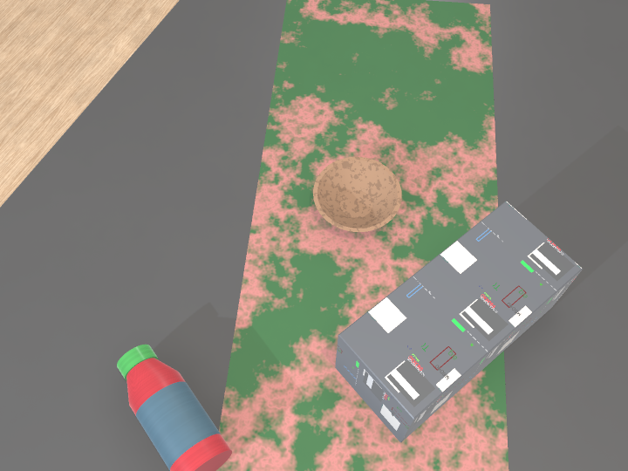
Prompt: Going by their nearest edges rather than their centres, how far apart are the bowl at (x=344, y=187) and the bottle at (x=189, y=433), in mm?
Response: 184mm

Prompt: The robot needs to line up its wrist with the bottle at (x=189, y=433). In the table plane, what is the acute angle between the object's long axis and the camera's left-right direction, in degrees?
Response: 53 degrees

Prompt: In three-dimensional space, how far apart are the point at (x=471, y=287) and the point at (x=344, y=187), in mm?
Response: 179mm

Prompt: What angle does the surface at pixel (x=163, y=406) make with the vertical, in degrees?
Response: 88 degrees

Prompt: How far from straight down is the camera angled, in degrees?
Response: 28 degrees

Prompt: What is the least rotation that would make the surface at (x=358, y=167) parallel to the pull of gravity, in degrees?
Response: 46 degrees

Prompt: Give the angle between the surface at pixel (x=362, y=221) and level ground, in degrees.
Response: 39 degrees

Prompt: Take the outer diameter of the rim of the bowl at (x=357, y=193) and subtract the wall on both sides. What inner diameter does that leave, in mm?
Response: 74mm

